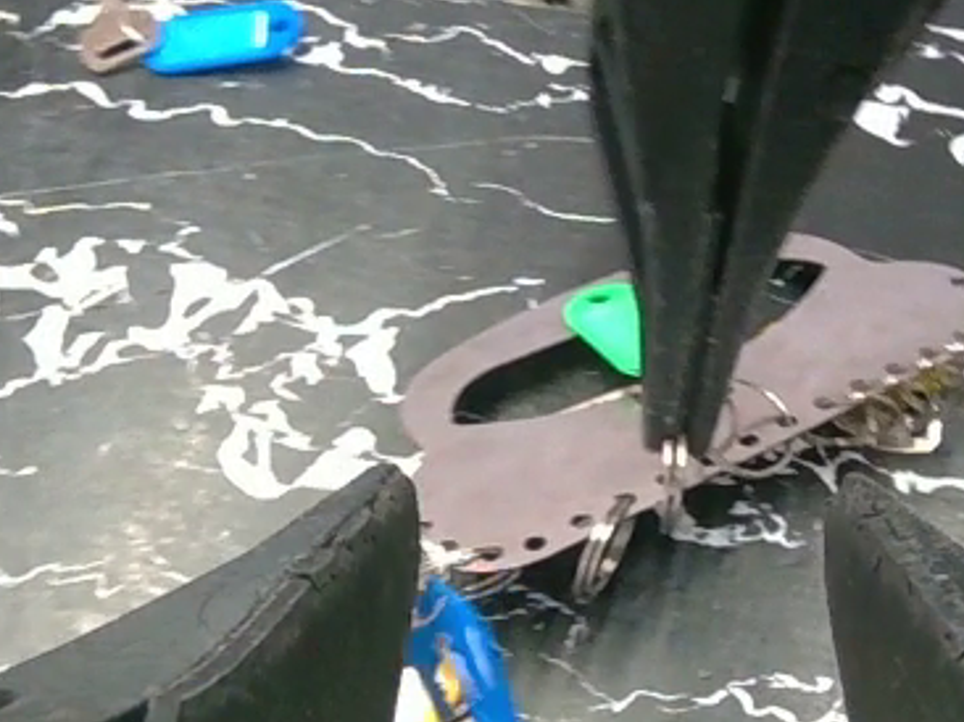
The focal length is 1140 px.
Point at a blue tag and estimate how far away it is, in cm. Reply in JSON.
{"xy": [225, 38], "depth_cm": 33.6}
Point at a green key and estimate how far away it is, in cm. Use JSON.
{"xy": [604, 309], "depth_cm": 28.4}
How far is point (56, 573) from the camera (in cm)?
25.5
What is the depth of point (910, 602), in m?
0.102
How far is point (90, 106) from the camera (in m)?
0.328
